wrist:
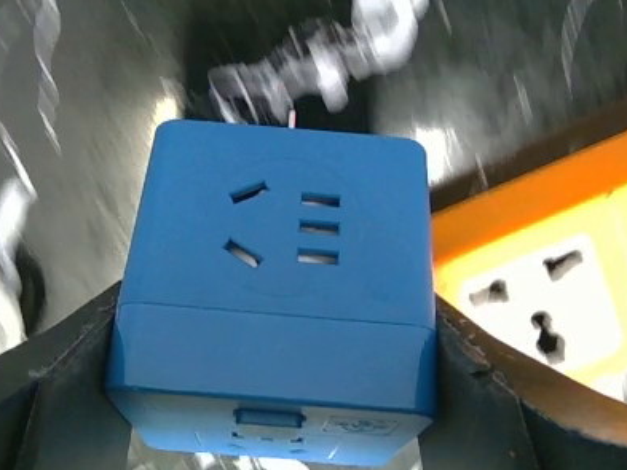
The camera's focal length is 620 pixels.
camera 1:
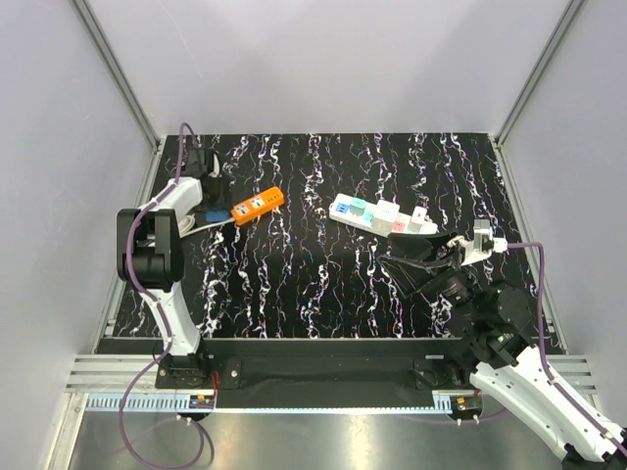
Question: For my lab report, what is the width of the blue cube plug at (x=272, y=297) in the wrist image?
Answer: 2.3 in

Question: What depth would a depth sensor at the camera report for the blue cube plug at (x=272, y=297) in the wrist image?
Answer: 4.5 in

